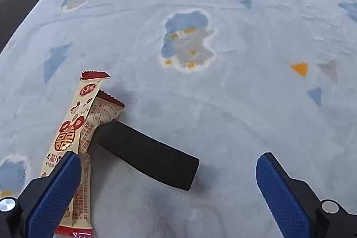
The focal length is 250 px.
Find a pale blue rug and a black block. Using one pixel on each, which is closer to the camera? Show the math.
Pale blue rug: pixel (250, 59), depth ≈ 20.3 cm
Black block: pixel (148, 153), depth ≈ 13.2 cm
Comparison: 13.2 < 20.3
Answer: black block
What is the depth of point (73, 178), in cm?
10.5
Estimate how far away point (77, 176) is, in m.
0.109
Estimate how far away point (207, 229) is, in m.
0.131
